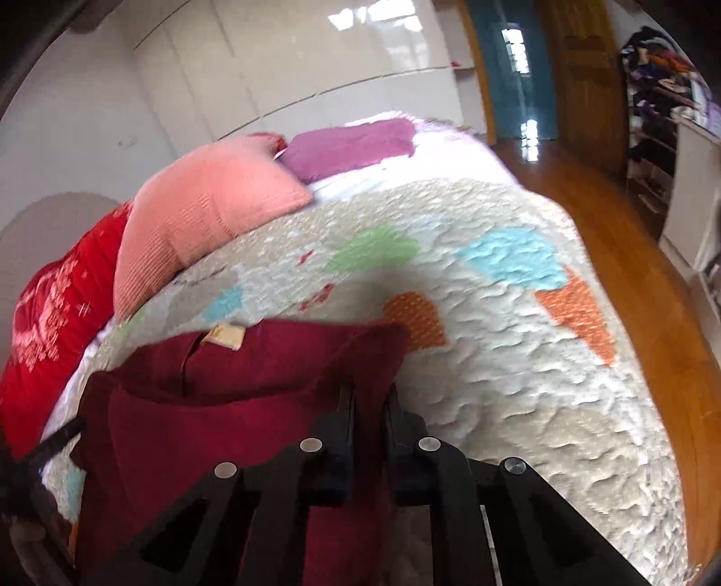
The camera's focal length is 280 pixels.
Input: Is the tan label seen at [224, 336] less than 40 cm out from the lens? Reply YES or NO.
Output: YES
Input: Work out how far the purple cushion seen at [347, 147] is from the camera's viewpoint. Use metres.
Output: Close to 0.518 m.
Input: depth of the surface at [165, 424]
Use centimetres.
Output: The depth is 16.2 cm.
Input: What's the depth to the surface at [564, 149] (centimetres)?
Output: That's 168.3 cm.
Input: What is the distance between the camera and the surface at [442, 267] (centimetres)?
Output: Roughly 22.0 cm from the viewpoint.
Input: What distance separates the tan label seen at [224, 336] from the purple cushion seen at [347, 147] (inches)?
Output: I'd say 19.5 in.
